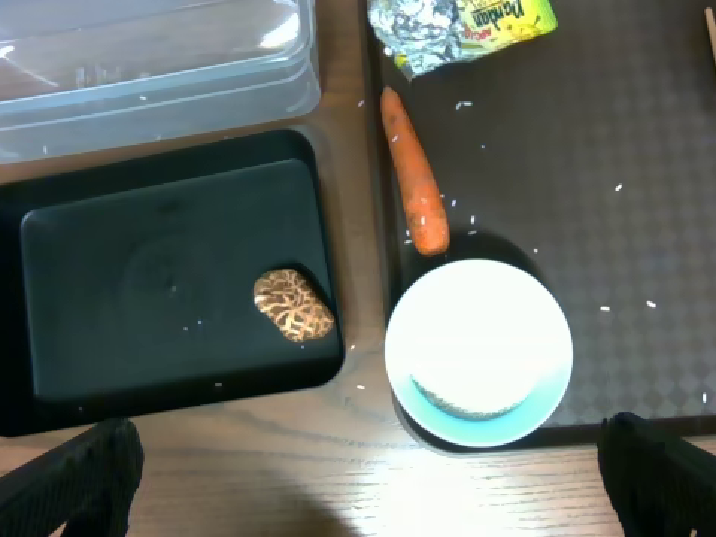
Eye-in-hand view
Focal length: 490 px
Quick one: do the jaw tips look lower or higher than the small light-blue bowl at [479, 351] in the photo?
lower
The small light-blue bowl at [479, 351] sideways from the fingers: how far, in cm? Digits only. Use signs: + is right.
7.8
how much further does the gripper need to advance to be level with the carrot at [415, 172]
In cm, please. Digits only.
27.7
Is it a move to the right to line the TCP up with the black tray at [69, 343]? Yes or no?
no
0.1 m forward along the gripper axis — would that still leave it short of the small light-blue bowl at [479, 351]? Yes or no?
yes
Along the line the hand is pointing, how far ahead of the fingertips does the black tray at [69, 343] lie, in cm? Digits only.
24.7
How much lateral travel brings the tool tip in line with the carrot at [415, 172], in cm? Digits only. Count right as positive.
3.3
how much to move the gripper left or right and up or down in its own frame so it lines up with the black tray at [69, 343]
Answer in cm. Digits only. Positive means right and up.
-24.0, -15.1
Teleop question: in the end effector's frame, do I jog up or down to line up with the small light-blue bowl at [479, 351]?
down
